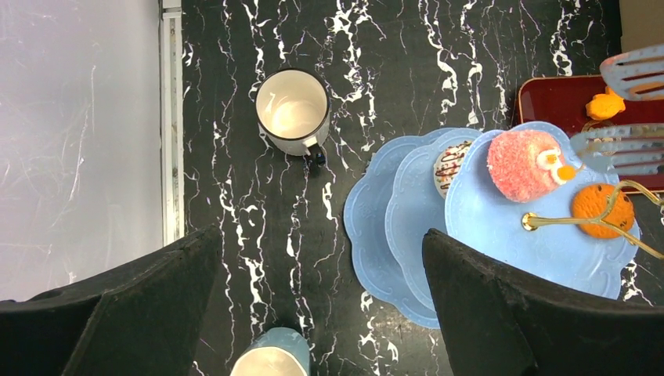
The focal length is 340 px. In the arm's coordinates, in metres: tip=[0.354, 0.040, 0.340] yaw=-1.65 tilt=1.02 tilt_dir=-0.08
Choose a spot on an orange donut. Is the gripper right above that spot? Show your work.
Orange donut: pixel (591, 199)
Spot straight below the gripper: (325, 236)
Gap right in the picture: about 0.212 m
Gap up in the picture: about 0.027 m
Picture right, in the arm's axes = (cos(yaw), sin(yaw)) = (cos(-1.65), sin(-1.65)) = (-0.079, -0.997)
Picture up, in the arm's axes = (-sin(yaw), cos(yaw)) = (0.997, -0.079)
Move = gap right * picture right + gap up * picture up = 0.212 * (-0.079, -0.997) + 0.027 * (0.997, -0.079) = (0.010, -0.213) m
Target = tip + move = (0.354, 0.040) + (0.010, -0.213) = (0.364, -0.173) m
Distance to move = sqrt(0.010^2 + (-0.213)^2) = 0.213 m
Lined up (within 0.02 m)? 0.213 >= 0.02, so no
